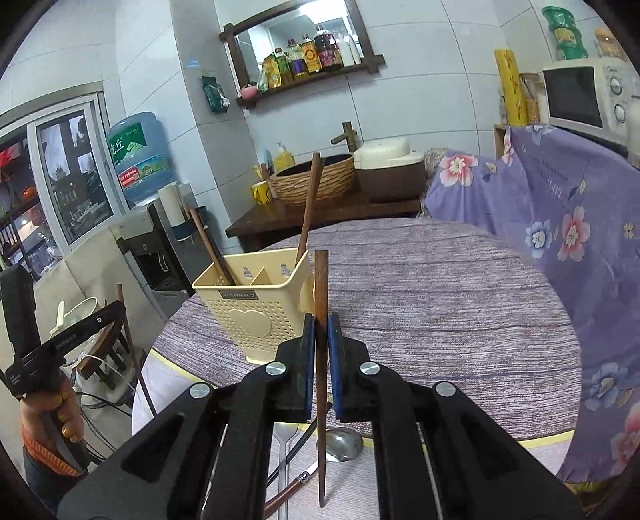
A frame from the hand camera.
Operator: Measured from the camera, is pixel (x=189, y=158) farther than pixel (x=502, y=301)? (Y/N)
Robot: Y.
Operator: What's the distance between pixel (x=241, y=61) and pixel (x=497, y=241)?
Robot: 139.2 centimetres.
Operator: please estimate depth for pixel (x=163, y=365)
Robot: 36.7 centimetres.
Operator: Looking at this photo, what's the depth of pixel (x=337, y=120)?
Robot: 106.2 centimetres.
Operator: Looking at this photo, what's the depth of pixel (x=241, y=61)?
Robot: 95.0 centimetres.
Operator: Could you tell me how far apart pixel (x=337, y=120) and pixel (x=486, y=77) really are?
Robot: 80.6 centimetres.
